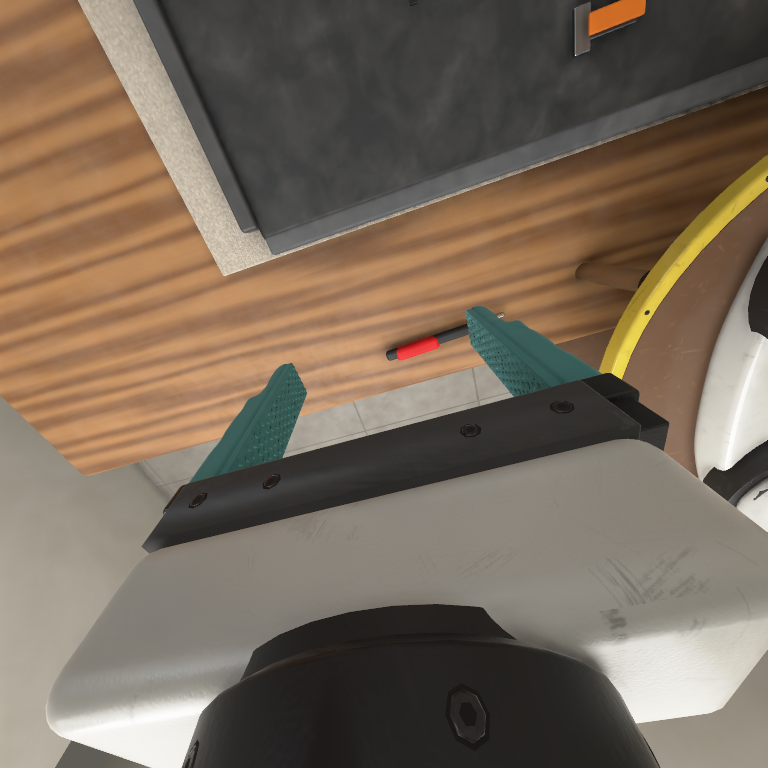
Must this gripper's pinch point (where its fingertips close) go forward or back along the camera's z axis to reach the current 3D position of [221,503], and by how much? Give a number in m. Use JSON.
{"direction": "back", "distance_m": 0.113}

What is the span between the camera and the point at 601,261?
0.48 meters

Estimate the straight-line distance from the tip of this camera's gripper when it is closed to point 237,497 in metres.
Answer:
0.13

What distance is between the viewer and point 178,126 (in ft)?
1.27

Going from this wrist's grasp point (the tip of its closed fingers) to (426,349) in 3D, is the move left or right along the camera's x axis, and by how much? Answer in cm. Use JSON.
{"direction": "right", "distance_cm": 7.7}

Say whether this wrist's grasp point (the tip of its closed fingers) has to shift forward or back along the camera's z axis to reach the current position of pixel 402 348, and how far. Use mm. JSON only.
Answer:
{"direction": "forward", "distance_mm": 338}

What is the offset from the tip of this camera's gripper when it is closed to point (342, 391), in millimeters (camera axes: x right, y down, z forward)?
(-80, 34, 394)

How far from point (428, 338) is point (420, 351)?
0.03m

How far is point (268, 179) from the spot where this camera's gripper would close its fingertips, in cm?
35.3

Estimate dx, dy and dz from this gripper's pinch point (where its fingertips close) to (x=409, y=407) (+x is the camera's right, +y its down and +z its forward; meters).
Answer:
(0.130, 0.137, 1.294)

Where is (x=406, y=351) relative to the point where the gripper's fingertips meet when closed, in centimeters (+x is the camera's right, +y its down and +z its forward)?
(4.1, -3.9, 33.6)

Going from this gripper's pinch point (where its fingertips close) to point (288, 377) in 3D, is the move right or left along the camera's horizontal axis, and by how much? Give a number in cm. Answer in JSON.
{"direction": "left", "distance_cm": 5.5}

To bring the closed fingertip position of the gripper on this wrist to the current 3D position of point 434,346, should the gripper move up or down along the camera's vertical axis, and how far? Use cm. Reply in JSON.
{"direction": "up", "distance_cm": 4.7}

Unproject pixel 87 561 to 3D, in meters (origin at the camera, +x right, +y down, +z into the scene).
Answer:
(-1.288, 0.771, 1.273)

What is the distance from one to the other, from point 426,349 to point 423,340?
17 mm

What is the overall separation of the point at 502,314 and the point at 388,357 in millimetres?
209

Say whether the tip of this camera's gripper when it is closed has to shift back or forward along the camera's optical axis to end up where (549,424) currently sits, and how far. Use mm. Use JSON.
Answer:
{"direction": "back", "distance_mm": 122}

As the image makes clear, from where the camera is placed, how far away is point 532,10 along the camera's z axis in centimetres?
32.2

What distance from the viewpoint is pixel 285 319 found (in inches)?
20.16

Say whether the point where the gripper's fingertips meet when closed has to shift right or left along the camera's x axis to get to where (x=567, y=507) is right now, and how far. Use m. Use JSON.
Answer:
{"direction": "right", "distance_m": 0.030}
